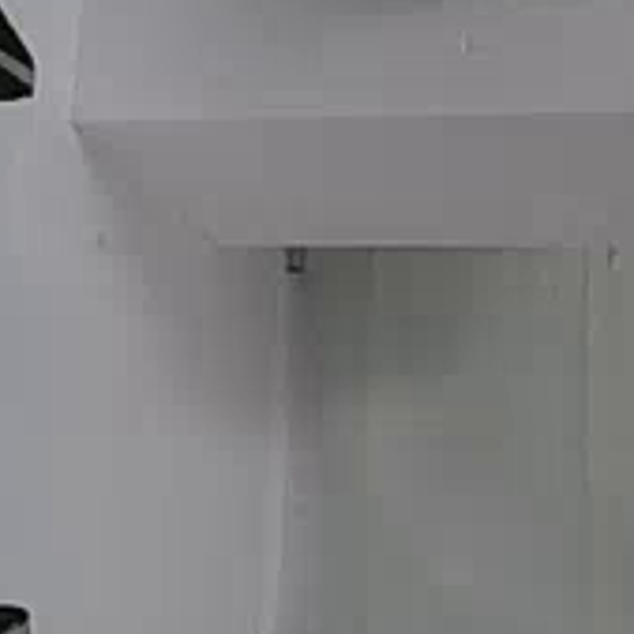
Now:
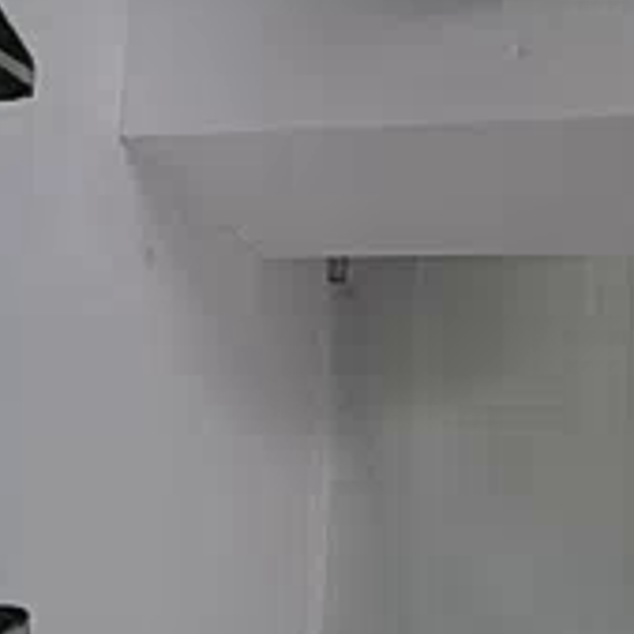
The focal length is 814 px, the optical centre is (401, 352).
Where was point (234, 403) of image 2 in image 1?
[189, 390]
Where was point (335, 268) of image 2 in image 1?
[293, 256]
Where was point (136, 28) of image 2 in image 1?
[90, 15]
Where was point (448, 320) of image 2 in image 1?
[405, 310]
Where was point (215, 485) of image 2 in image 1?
[170, 471]
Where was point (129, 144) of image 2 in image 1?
[81, 130]
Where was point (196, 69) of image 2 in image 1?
[150, 58]
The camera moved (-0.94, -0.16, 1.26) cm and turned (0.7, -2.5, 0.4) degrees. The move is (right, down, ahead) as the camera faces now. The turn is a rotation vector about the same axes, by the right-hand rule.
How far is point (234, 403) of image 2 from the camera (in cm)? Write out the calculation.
In image 1: (189, 390)
Lens distortion: small
Corrected for the turn = (189, 390) rotated by (-0.7, 2.5, -0.4) degrees = (227, 401)
Disparity in x = 227 - 234 = -7 px, too small to triangulate
Depth by eye ≈ 73.0 cm
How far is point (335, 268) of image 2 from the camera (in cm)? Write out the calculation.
In image 1: (293, 256)
Lens distortion: small
Corrected for the turn = (293, 256) rotated by (-0.7, 2.5, -0.4) degrees = (328, 267)
Disparity in x = 328 - 335 = -7 px, too small to triangulate
Depth by eye ≈ 104.1 cm
